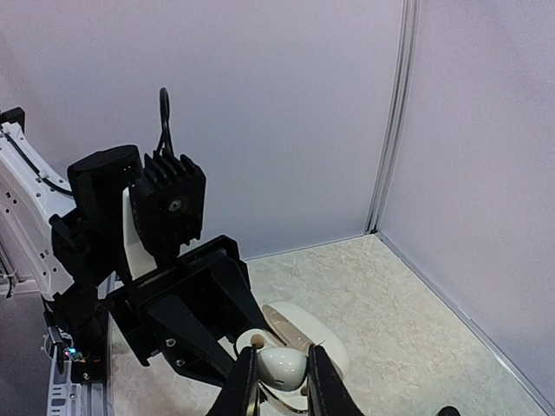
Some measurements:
farther from viewpoint the point at (108, 57) vs the point at (205, 133): the point at (205, 133)
distance from camera to the point at (145, 380): 0.404 metres
distance from camera to the point at (235, 18): 0.475 metres
estimated depth of the point at (135, 156): 0.210 metres
